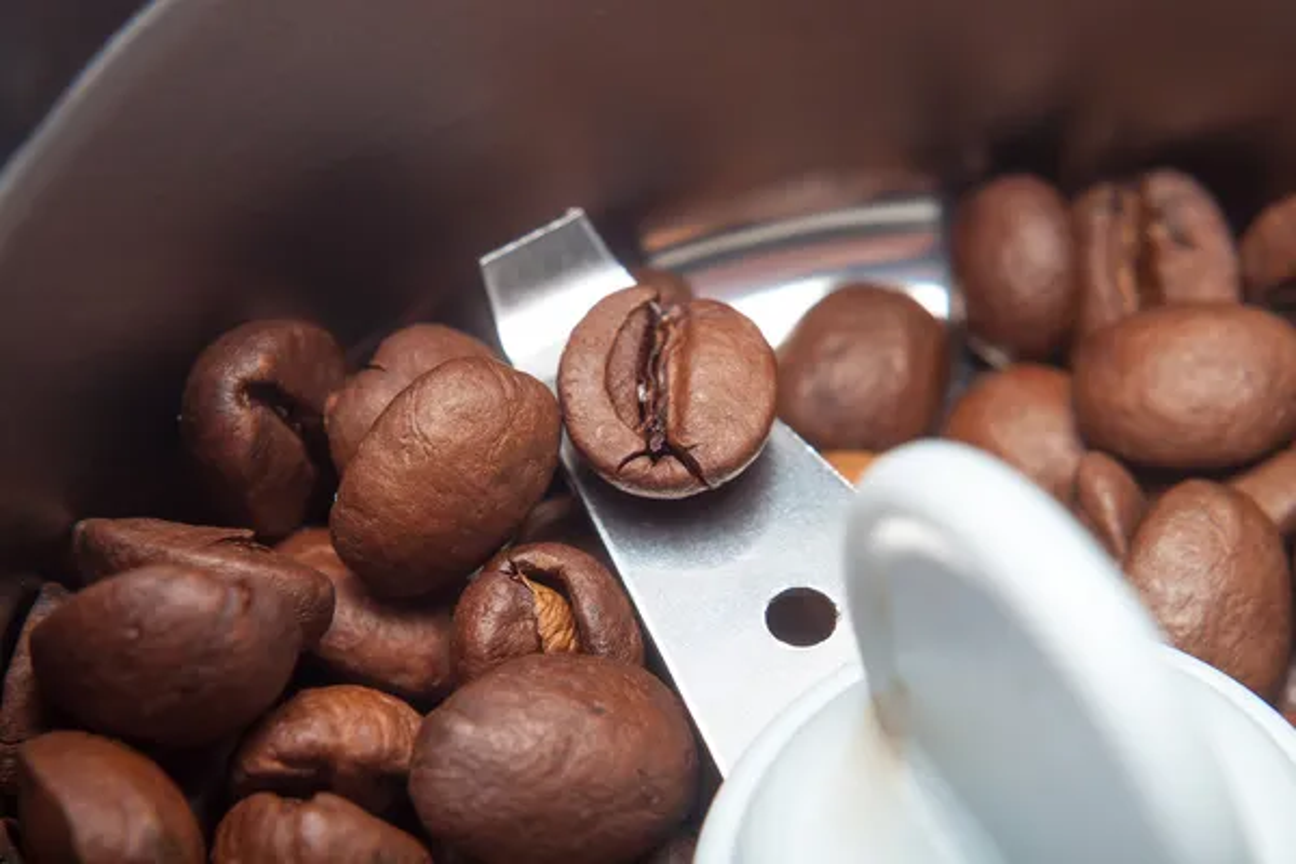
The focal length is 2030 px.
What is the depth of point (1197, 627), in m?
0.10
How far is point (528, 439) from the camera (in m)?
0.10
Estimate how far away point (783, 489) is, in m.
0.10
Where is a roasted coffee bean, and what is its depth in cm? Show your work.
Position in the image: (167, 655)
Edges: (33, 662), (299, 649)
Size in pixels = sqrt((299 - 33)**2 + (662 - 649)**2) = 266 px
Actual size ~ 1.1 cm
Depth = focal length * actual size / size in pixels = 2030 * 1.1 / 266 = 8.4 cm
